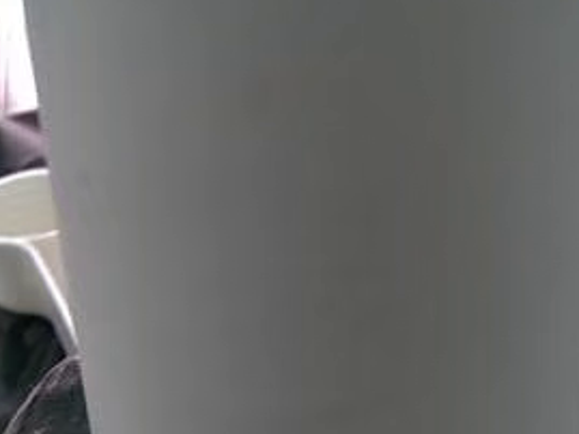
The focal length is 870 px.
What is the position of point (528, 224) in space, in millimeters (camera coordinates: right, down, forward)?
(15, 1, 56)

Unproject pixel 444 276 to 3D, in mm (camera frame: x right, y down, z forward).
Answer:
(10, 4, 56)

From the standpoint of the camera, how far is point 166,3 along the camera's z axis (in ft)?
0.171

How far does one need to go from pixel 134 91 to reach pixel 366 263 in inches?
0.73

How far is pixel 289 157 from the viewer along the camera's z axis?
0.176 ft

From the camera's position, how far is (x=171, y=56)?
2.10 inches

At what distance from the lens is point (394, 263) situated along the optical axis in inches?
2.20

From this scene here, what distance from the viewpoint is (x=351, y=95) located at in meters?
0.052

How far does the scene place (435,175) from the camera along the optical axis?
5.4 cm

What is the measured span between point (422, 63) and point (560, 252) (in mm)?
16

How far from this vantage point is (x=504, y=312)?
0.057m

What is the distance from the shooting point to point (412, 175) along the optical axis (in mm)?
54

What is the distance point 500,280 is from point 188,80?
0.078 ft

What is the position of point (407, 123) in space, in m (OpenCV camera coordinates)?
(0.007, -0.006, 0.053)

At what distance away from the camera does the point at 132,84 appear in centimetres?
5.5
